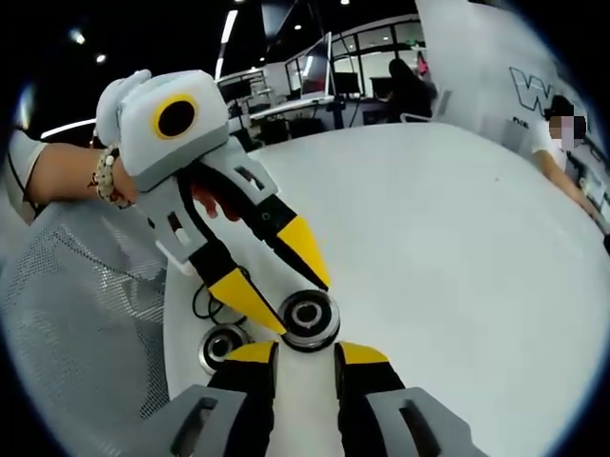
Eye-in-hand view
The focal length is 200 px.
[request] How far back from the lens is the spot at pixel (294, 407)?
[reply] 9.5 centimetres
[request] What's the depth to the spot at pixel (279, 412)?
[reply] 9.2 centimetres
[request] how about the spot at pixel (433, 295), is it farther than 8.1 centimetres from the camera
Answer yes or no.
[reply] yes
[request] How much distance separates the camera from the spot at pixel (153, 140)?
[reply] 7.5 centimetres
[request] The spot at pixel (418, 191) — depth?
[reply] 24.5 centimetres
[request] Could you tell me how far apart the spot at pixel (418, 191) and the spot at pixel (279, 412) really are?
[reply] 29.1 centimetres
